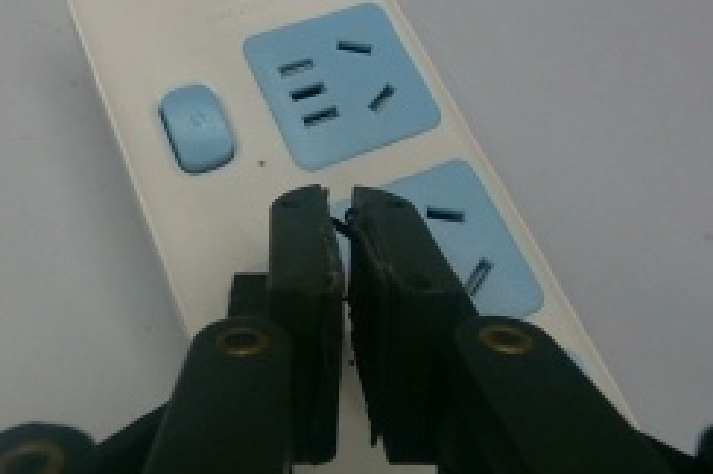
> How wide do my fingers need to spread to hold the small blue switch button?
1.2 cm.
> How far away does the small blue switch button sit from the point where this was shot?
12.7 cm.
